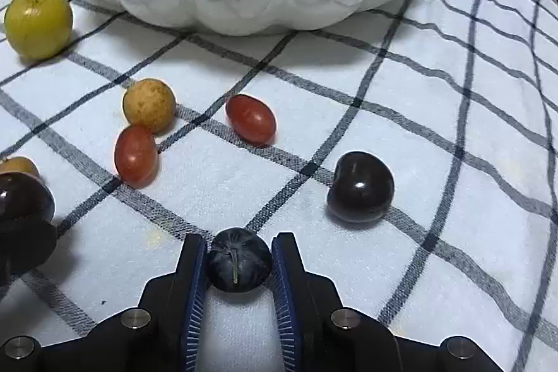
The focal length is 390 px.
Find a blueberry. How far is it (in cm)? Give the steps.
Location: (238, 264)
Edges: (238, 228), (238, 292)
Size in the image = 292 − 228 = 64 px
Real size ≈ 2.0 cm
Depth = focal length × real size ÷ size in the image = 390 × 2.0 ÷ 64 = 12.2 cm
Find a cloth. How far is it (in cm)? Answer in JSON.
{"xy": [504, 241], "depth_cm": 13.3}
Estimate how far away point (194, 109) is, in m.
0.20
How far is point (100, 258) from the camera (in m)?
0.14
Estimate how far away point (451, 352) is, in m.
0.06
